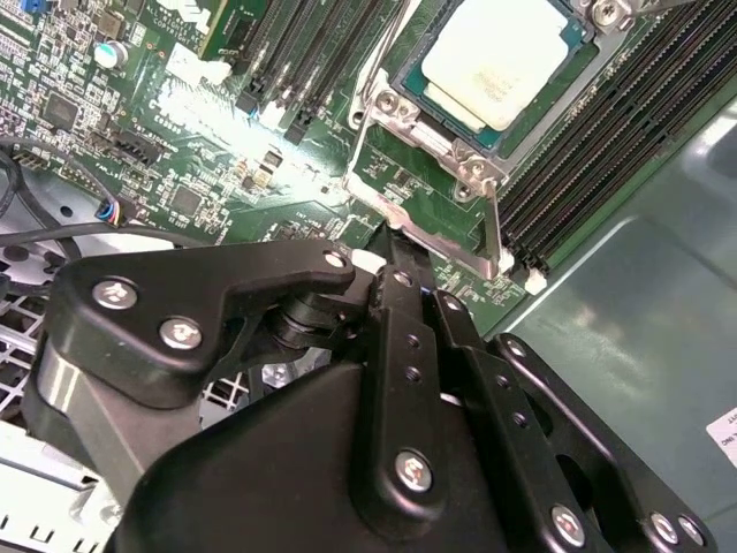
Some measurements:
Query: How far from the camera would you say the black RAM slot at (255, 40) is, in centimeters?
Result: 16.7 centimetres
